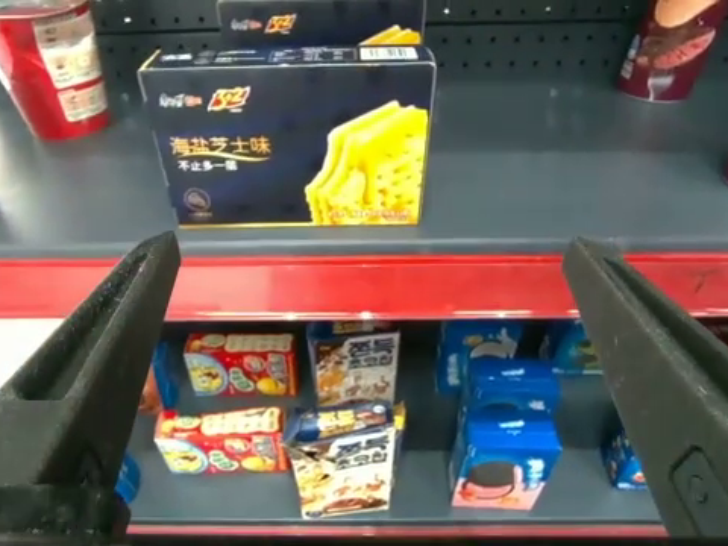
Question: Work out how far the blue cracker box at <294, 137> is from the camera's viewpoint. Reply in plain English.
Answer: Relative to the camera, the blue cracker box at <294, 137> sits at a depth of 284 mm.

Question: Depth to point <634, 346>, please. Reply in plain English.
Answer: As far as I can tell, point <634, 346> is 96 mm from the camera.

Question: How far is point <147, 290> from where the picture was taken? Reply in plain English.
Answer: The depth of point <147, 290> is 102 mm.

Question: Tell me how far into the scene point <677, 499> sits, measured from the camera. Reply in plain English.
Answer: Point <677, 499> is at a depth of 83 mm.

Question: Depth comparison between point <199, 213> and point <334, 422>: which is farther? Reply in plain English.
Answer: Comparing how far point <199, 213> and point <334, 422> are from the camera, the farther is point <334, 422>.

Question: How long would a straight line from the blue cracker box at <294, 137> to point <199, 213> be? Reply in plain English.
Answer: The blue cracker box at <294, 137> and point <199, 213> sit about 84 mm from each other.

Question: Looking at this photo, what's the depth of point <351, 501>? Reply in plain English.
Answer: Looking through the camera, point <351, 501> is about 560 mm away.

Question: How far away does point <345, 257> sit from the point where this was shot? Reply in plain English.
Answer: In camera coordinates, point <345, 257> has a depth of 313 mm.

